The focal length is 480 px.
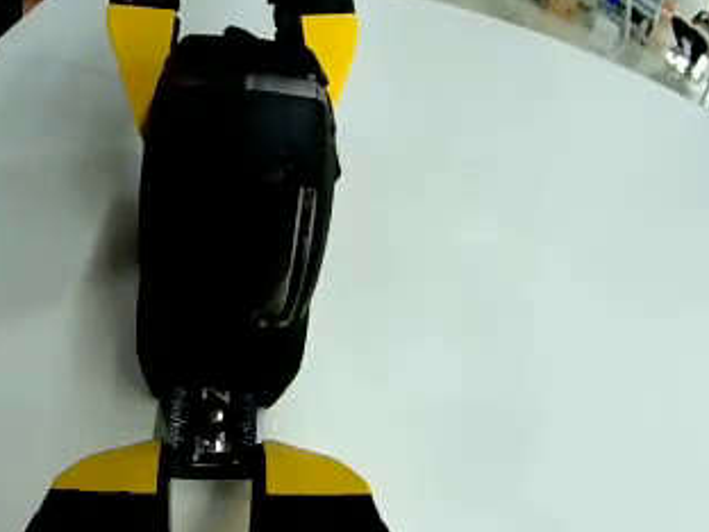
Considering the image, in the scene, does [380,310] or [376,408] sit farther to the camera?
[380,310]

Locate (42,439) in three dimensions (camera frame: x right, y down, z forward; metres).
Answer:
(-0.084, 0.053, 0.109)

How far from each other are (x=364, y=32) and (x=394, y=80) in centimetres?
7.8

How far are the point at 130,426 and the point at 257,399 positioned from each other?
0.125 feet

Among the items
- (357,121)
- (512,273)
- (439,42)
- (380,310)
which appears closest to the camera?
(380,310)

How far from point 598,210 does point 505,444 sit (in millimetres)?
175

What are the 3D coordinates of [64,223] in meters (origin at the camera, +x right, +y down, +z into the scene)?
(-0.110, -0.014, 0.160)

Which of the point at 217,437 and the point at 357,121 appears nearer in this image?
the point at 217,437

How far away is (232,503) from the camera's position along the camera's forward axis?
121 mm

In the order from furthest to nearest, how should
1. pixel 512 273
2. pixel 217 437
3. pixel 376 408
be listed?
pixel 512 273, pixel 376 408, pixel 217 437

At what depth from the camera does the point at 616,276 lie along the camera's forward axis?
235 millimetres

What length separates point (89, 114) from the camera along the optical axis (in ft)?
0.687

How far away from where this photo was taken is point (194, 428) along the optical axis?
0.384ft

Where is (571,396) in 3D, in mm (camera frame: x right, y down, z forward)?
(91, 53, 177)

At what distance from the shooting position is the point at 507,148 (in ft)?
0.922

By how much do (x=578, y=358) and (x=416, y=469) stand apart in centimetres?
9.3

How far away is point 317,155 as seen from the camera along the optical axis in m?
0.104

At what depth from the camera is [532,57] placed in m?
0.425

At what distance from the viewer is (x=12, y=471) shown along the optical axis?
10.0 centimetres

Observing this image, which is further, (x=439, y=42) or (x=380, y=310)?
(x=439, y=42)

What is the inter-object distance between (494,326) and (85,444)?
0.151m

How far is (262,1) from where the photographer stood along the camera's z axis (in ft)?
1.254

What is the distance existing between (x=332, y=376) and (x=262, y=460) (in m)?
0.057
